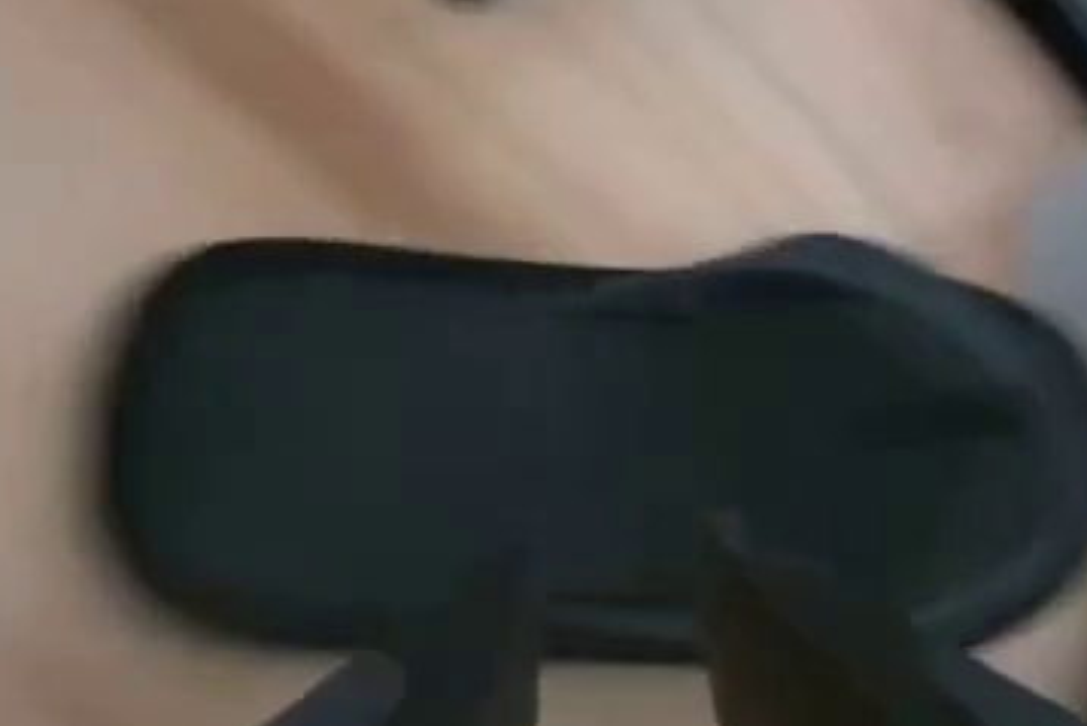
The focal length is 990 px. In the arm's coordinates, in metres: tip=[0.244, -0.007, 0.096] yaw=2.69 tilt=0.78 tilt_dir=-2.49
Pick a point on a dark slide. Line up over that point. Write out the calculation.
Dark slide: pixel (396, 411)
Spot straight below the gripper: (360, 619)
Offset right in the image ≈ 0.000 m
Offset up in the image ≈ 0.041 m
Image right, in the arm's axes = (cos(yaw), sin(yaw)) = (cos(2.69), sin(2.69)) = (-0.900, 0.436)
Image up, in the arm's axes = (-sin(yaw), cos(yaw)) = (-0.436, -0.900)
Move = offset right × image right + offset up × image up = 0.000 × (-0.900, 0.436) + 0.041 × (-0.436, -0.900) = (-0.018, -0.037) m
New position = tip + move = (0.244, -0.007) + (-0.018, -0.037) = (0.226, -0.044) m
Length of the move = √((-0.018)² + (-0.037)²) = 0.041 m
Lined up already (within 0.02 m)? 0.041 ≥ 0.02, so no
